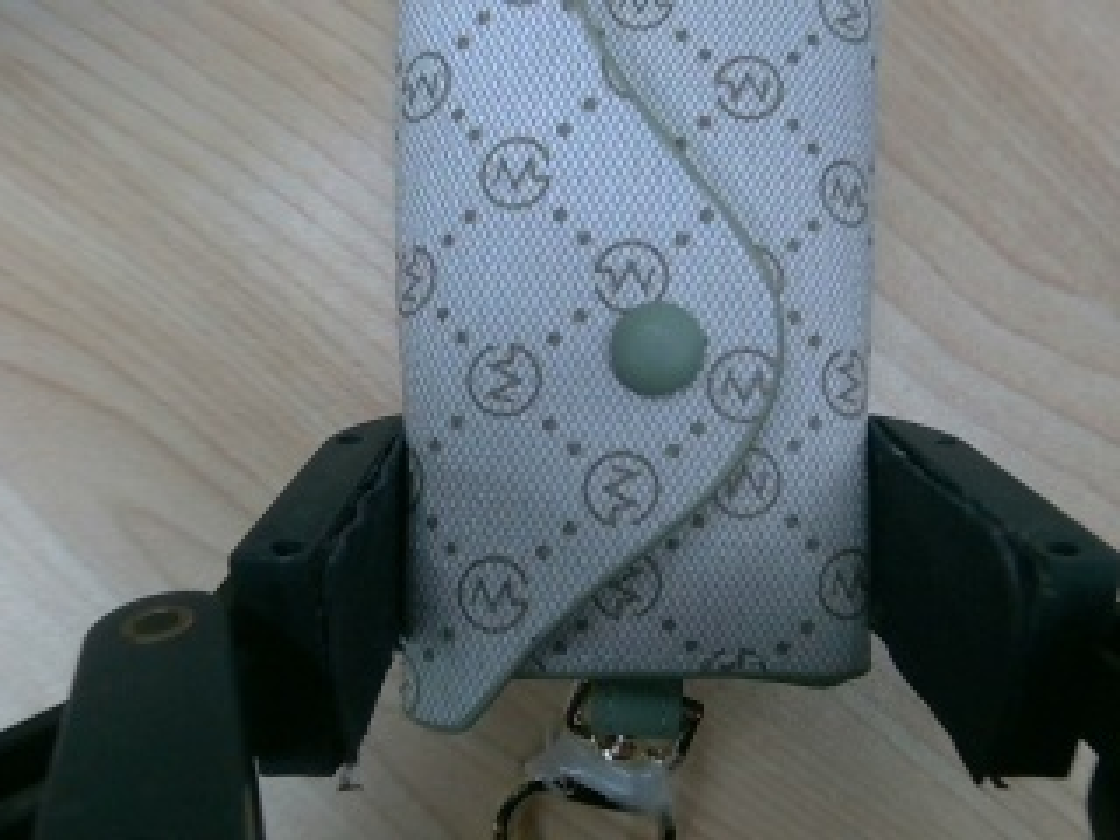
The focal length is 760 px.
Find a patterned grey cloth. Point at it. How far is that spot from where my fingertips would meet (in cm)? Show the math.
Where the fingertips would meet: at (633, 463), depth ~ 11.2 cm
Patterned grey cloth: at (638, 131), depth ~ 8.3 cm
Forward = object depth - fingertip depth = 8.3 - 11.2 = -2.9 cm
Right of the fingertips ~ -0.2 cm
Down from the fingertips ~ -3.8 cm
Straight-line distance = sqrt(forward**2 + right**2 + down**2) = sqrt((-2.9)**2 + (-0.2)**2 + (-3.8)**2) = 4.8 cm
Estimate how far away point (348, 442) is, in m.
0.090
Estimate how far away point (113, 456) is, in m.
0.124
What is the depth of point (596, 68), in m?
0.083
